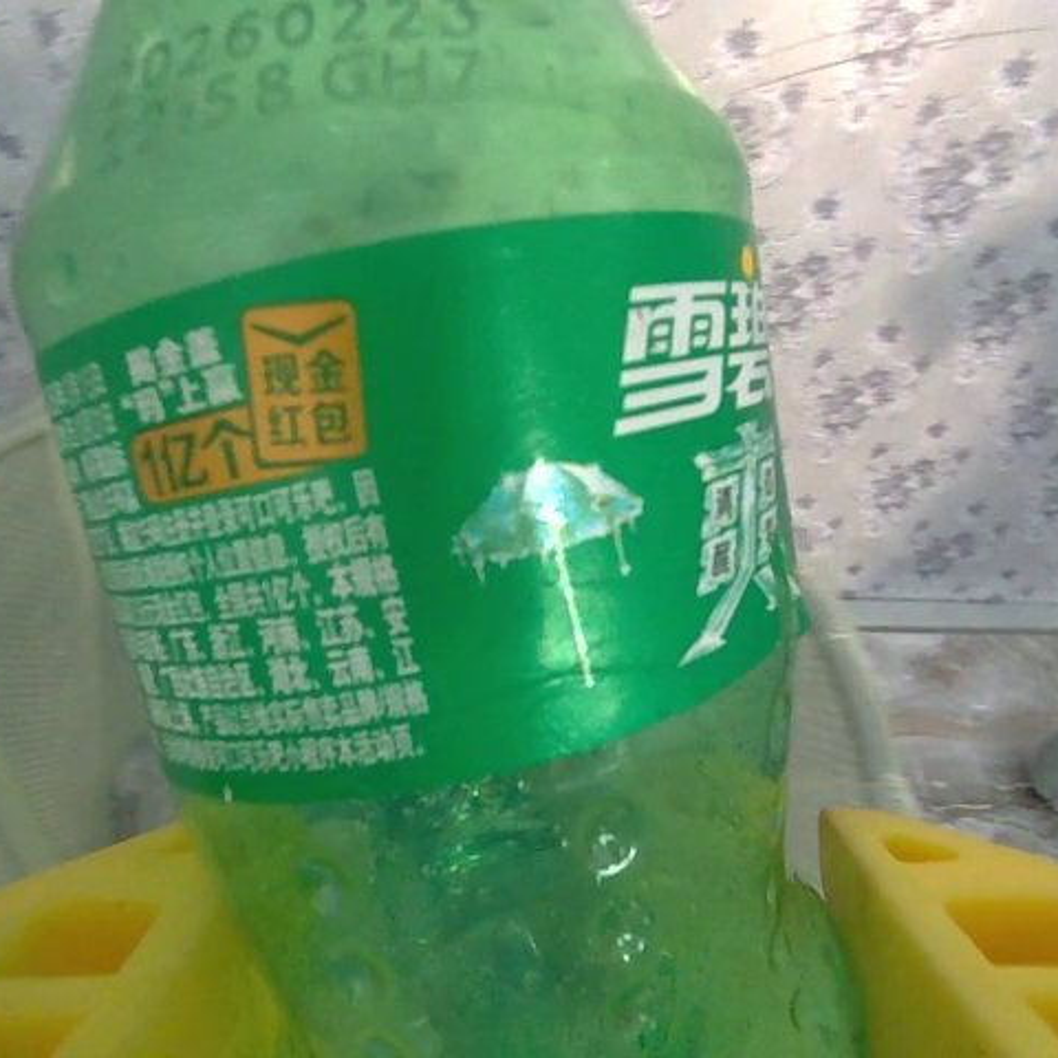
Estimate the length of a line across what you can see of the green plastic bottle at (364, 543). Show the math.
Real span ≈ 5.1 cm
Opposite edges: (102, 579), (783, 486)
Span in pixels = √((783 − 102)² + (579 − 486)²) = 687 px
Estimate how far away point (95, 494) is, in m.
0.060
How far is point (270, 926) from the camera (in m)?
0.061
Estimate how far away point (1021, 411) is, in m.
0.490
